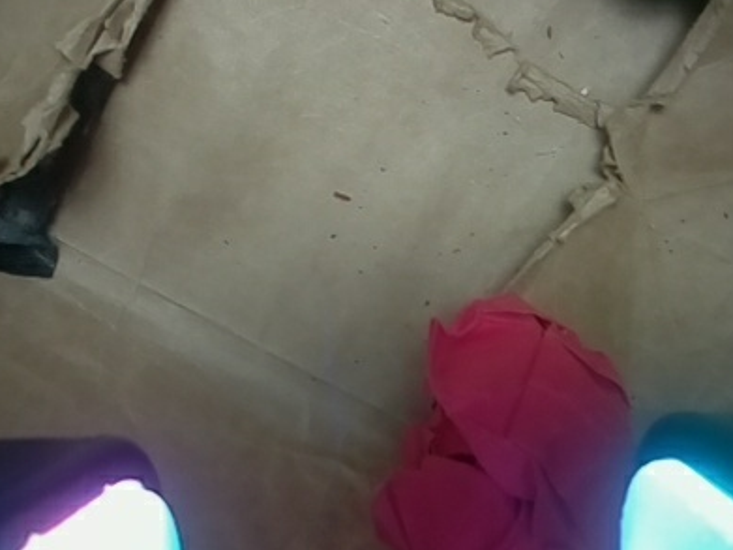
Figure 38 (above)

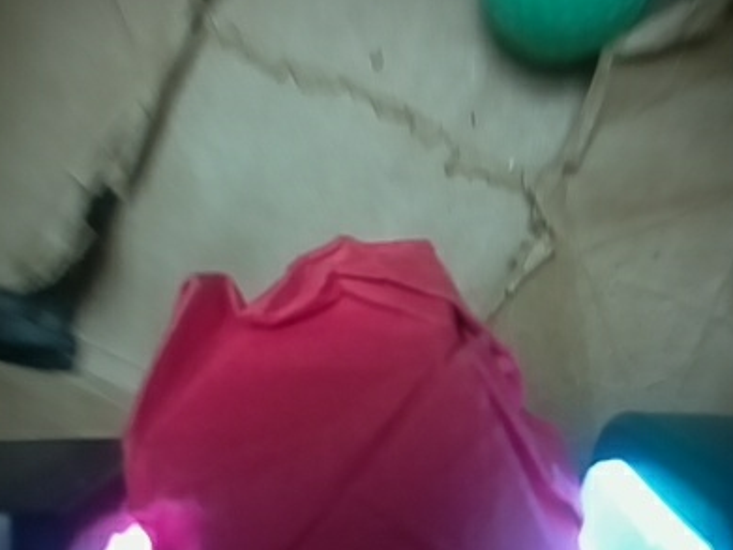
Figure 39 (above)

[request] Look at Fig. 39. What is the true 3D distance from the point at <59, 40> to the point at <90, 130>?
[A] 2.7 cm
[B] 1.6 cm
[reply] [A]
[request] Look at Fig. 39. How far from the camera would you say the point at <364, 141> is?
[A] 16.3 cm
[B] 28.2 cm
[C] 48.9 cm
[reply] [A]
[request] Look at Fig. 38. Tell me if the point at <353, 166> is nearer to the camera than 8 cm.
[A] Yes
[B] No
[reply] [B]
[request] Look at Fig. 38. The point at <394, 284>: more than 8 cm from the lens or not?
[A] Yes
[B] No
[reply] [A]
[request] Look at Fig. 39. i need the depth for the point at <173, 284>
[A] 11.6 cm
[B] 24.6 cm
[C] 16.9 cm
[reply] [C]
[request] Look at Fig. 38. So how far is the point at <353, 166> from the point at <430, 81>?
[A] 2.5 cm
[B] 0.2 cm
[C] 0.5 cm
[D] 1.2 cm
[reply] [A]
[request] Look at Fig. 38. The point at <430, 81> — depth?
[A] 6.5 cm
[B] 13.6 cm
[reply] [B]
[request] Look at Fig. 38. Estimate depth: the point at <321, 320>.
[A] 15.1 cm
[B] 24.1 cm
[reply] [A]
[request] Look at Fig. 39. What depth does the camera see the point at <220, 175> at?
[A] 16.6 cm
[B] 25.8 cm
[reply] [A]
